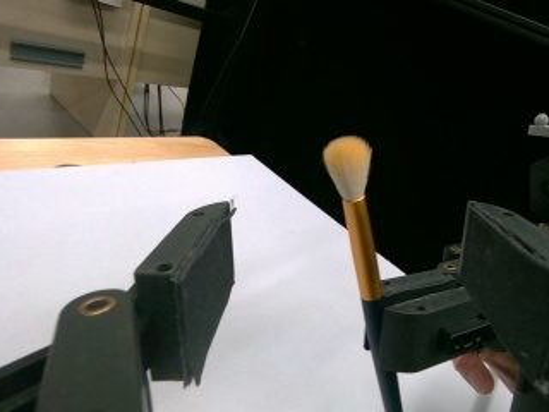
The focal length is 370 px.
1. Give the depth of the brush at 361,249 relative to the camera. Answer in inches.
approximately 4.5 inches
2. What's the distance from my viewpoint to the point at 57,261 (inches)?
approximately 11.7 inches
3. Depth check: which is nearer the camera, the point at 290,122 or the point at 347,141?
the point at 347,141
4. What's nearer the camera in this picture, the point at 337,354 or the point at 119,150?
the point at 337,354
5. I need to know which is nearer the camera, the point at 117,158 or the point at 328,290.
the point at 328,290
